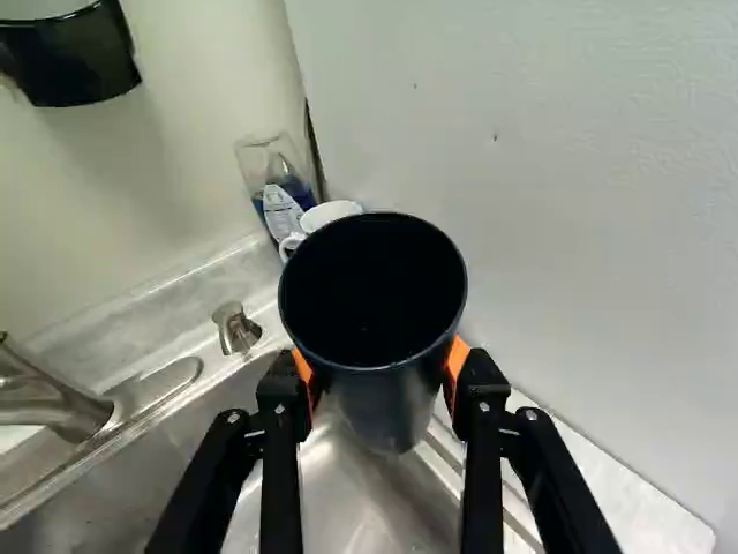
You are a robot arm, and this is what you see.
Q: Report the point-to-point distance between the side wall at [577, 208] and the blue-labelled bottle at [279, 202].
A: About 350 millimetres
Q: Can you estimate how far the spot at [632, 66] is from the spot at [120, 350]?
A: About 599 millimetres
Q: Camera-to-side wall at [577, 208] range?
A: About 185 millimetres
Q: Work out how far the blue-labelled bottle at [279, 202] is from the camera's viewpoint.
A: About 389 millimetres
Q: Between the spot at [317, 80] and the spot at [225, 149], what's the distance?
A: About 165 millimetres
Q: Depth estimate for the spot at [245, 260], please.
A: About 456 millimetres
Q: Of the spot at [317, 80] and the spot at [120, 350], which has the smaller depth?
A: The spot at [317, 80]
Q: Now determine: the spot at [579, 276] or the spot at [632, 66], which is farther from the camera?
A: The spot at [579, 276]
